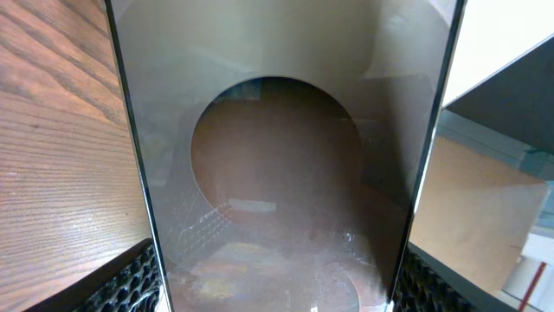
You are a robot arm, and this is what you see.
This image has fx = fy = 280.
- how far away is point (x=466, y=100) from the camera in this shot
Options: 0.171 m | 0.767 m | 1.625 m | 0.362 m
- 0.767 m
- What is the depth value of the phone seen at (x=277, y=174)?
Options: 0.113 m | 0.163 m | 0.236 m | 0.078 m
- 0.078 m
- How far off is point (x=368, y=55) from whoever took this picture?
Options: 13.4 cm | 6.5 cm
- 6.5 cm
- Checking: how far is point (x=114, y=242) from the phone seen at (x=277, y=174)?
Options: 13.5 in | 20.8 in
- 13.5 in
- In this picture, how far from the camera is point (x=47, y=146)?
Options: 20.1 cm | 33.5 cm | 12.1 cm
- 20.1 cm
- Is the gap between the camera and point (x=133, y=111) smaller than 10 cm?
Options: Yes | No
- Yes
